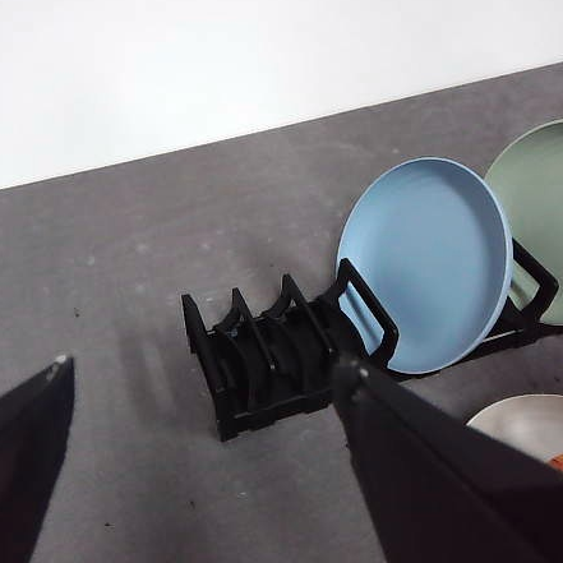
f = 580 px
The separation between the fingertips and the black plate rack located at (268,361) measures 38.0 cm.
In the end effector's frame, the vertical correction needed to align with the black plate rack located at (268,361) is 19.0 cm down.
